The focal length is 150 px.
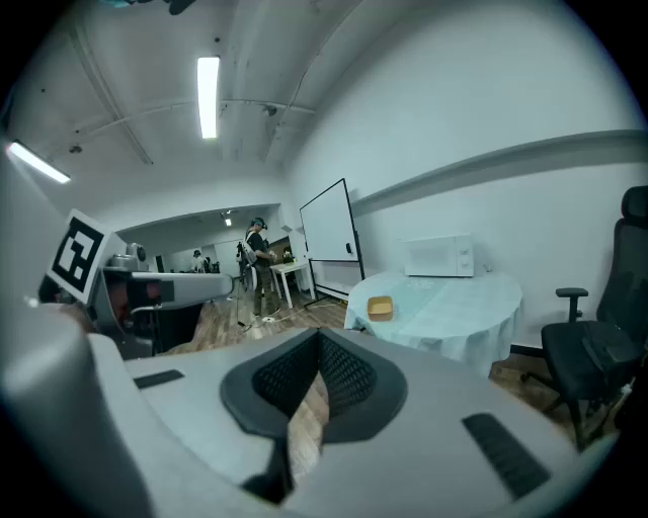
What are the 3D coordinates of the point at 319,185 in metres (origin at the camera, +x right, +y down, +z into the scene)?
(-0.051, -1.031, 2.130)

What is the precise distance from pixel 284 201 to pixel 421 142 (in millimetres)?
2855

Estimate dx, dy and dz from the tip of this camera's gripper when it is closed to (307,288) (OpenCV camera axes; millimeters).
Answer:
(-336, 680, 3192)

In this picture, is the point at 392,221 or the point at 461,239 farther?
the point at 392,221

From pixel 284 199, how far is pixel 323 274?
1848 millimetres

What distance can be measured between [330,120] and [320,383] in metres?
2.818

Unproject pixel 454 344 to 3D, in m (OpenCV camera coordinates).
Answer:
(0.404, 0.275, 0.344)

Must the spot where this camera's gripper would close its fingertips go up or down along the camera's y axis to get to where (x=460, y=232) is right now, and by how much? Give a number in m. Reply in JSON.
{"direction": "up", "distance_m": 0.229}

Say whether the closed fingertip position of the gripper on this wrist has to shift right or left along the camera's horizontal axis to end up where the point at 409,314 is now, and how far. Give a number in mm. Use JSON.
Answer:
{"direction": "right", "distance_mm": 369}

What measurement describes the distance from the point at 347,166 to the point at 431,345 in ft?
5.767

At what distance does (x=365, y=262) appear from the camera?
1.911 metres

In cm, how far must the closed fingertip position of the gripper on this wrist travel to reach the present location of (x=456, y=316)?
63.1

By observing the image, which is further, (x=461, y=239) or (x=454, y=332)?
(x=461, y=239)

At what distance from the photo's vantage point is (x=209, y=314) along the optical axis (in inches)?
112.26

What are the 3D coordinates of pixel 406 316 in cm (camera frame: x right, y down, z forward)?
(34.2, 24.9, 55.6)

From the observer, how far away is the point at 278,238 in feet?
14.693

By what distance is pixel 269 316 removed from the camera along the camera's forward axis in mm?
2460

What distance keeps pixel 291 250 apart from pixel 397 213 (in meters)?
2.810

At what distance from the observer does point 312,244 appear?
2.376 m

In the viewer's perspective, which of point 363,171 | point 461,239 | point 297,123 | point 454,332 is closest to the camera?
point 454,332

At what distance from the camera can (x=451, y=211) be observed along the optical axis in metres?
0.940

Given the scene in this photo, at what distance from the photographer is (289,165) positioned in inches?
112.36

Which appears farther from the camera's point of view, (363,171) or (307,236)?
(307,236)

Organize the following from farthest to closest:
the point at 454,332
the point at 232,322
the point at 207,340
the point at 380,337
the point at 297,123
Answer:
the point at 232,322
the point at 297,123
the point at 207,340
the point at 380,337
the point at 454,332

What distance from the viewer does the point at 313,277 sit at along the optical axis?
8.628 feet

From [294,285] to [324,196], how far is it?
264.7 cm

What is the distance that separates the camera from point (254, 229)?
2.561 meters
